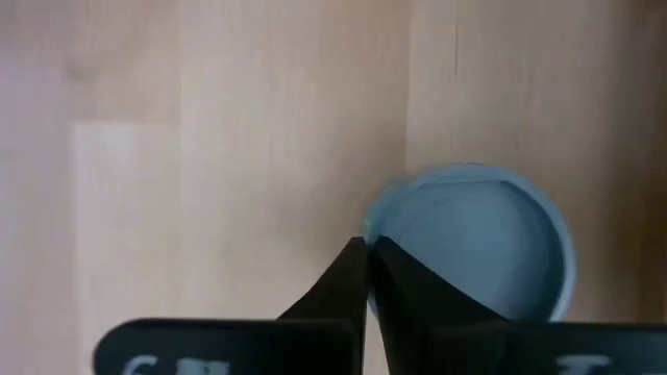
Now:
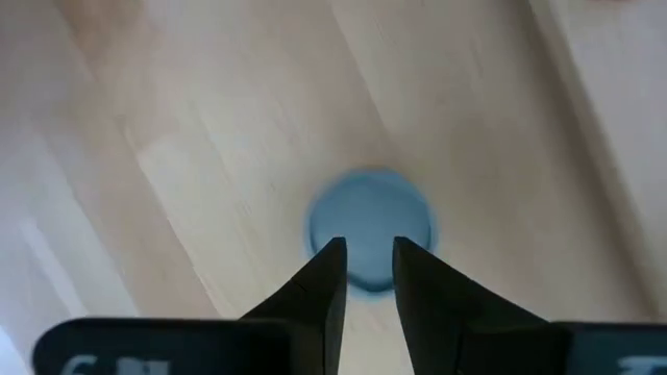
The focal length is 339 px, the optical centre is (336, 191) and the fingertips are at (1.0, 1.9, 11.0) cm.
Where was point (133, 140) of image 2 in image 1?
[80, 107]
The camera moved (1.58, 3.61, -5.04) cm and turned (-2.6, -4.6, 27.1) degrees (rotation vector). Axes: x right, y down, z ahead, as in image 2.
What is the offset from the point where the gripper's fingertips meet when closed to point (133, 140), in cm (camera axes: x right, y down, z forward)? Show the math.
Same point in image 1: (80, 107)
Lens distortion: small
With the camera's turn undone = (80, 107) rotated by (2.6, 4.6, -27.1) degrees = (106, 210)
Shift in y = 210 - 140 = 70 px
Pixels from centre = 210 - 191 = 19 px
Depth = (focal length · move down - pixels from centre · move ahead) / shift = (339 · 3.61 - 19 · (-5.04)) / 70 = (1223.79 - (-95.76)) / 70 = 1319.55 / 70 = 18.9 cm
Right of the camera = (x - centre x) · depth / focal length = (133 - 336) · 18.9 / 339 = -11.3 cm
Down from the camera = (y - centre y) · depth / focal length = (140 - 191) · 18.9 / 339 = -2.8 cm
From the fingertips = (right, down, depth) - fingertips = (-11.3, -2.8, 18.9) - (1.0, 1.9, 11.0) = (-12.3, -4.7, 7.9) cm
Is that point where the fingertips would close? no
